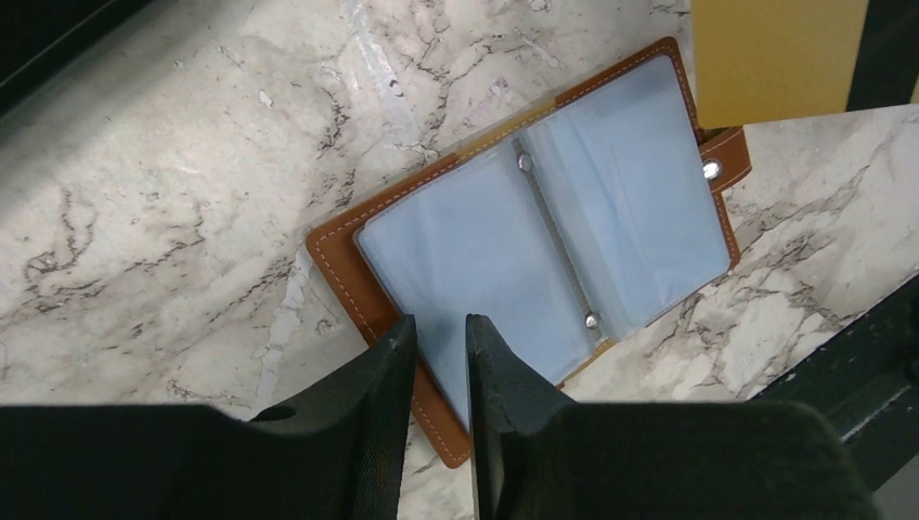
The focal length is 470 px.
What's the forward offset of the brown card holder near (x=333, y=249) from the fingertips along the tool axis in cm? Tell me briefly. Answer: 2.0 centimeters along the approach axis.
How much do the fingers need to go left or right to get in line with the brown card holder near (x=333, y=249) in cm? Reply in plain English. Answer: For the brown card holder near (x=333, y=249): 3.5 centimeters to the left.
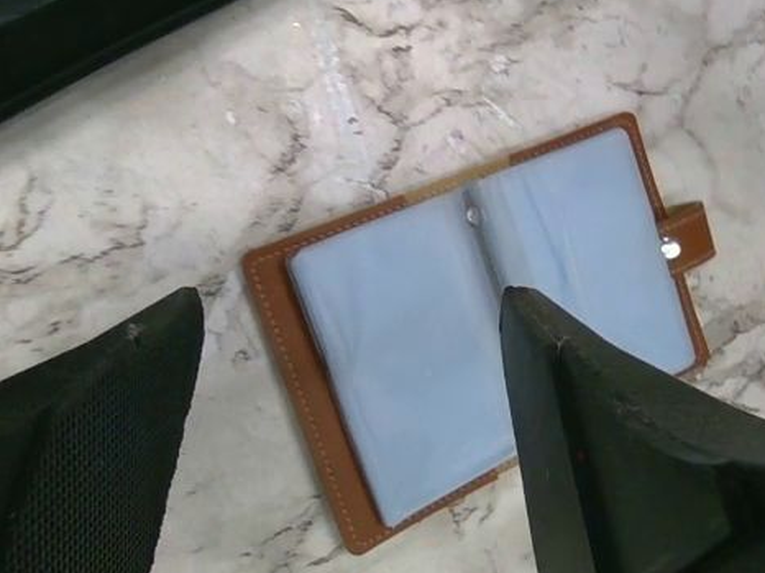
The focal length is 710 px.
What's the forward offset of the brown card holder near (x=682, y=220) from the fingertips along the tool axis in cm? Tell me briefly. Answer: 8.6 centimeters along the approach axis.
How much do the fingers need to go left or right to get in line with the brown card holder near (x=682, y=220) in cm? Reply in plain English. Answer: For the brown card holder near (x=682, y=220): 11.9 centimeters to the right.
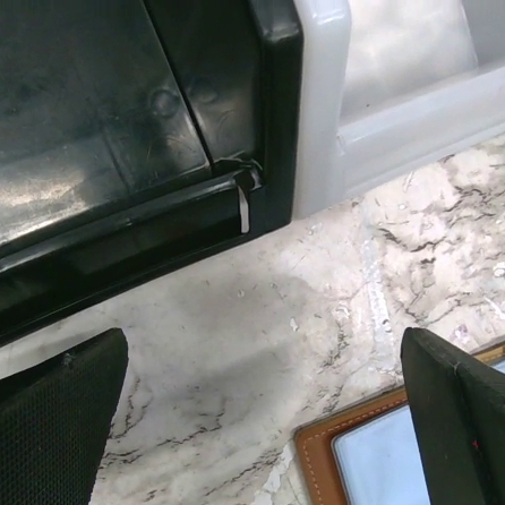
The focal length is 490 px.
How much do the fingers need to go left or right to get in line with the brown card holder near (x=314, y=436) in cm? Reply in plain English. Answer: For the brown card holder near (x=314, y=436): 1.7 centimeters to the right.
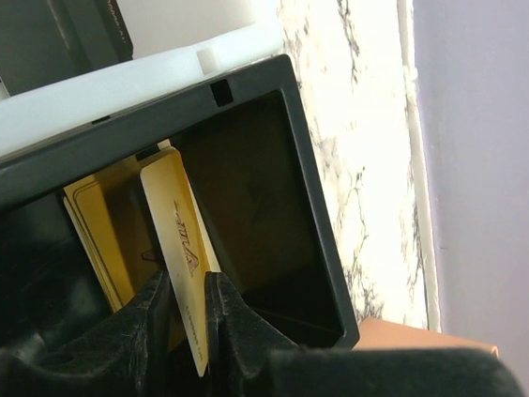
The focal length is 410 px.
How much do the fingers need to go left or right to get in line with the tan credit card near (x=164, y=178) in cm? Reply in plain English. Answer: For the tan credit card near (x=164, y=178): 1.1 centimeters to the left.
